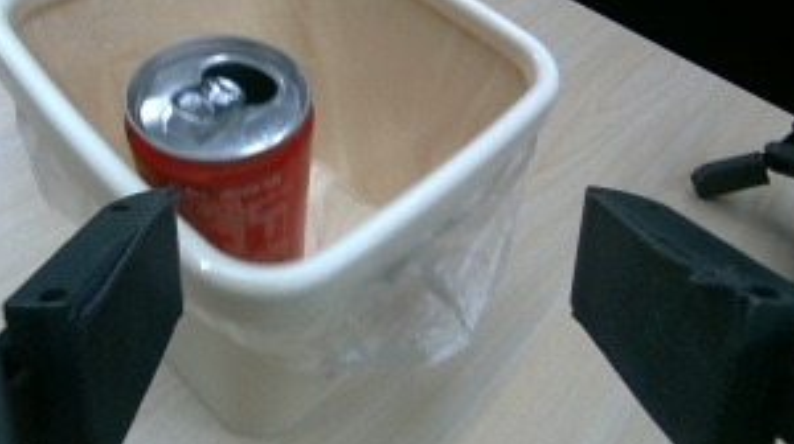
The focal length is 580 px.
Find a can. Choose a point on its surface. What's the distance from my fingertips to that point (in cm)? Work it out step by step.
Where the fingertips would meet: pixel (385, 223), depth ≈ 11.4 cm
Can: pixel (218, 93), depth ≈ 17.2 cm
Forward = object depth - fingertip depth = 17.2 - 11.4 = 5.8 cm
Right of the fingertips ≈ -4.5 cm
Down from the fingertips ≈ -3.5 cm
Straight-line distance = √(forward² + right² + down²) = √(5.8² + (-4.5)² + (-3.5)²) = 8.1 cm
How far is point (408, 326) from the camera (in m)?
0.197
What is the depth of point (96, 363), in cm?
6.9
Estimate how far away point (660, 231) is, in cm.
8.2
